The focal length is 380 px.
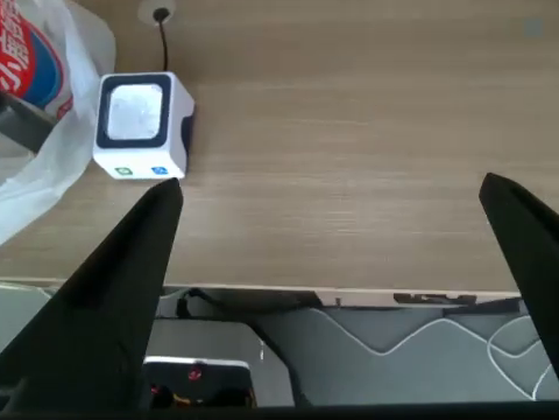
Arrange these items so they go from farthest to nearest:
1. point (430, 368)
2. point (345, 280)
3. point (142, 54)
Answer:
point (430, 368), point (142, 54), point (345, 280)

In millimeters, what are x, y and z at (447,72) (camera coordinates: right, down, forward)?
(211, -172, 460)

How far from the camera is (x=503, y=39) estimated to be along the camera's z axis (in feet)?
1.53

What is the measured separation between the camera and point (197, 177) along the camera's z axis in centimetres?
45.1

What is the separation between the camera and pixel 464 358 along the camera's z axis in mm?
1119

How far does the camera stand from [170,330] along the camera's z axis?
103.9cm

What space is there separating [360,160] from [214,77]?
0.720 ft

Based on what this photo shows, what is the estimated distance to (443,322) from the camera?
1.17m

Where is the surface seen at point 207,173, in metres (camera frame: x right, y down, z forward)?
(-0.084, -0.043, 0.452)

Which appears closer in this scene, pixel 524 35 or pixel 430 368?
pixel 524 35

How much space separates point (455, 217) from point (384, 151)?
0.11 meters

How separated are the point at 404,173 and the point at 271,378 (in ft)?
2.53

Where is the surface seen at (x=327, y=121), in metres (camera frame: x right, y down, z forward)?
(0.059, -0.107, 0.456)

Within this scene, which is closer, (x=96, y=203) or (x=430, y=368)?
(x=96, y=203)

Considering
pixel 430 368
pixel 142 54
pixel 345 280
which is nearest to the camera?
pixel 345 280

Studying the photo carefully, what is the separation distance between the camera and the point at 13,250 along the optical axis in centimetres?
47.6

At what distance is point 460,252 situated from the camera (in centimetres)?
39.7

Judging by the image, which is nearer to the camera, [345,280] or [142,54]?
[345,280]

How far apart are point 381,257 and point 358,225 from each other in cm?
4.2

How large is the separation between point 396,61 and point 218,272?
34.1 centimetres

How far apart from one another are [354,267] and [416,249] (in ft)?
0.23

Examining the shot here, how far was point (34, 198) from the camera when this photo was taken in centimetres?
45.7

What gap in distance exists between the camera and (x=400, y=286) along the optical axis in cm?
39.1
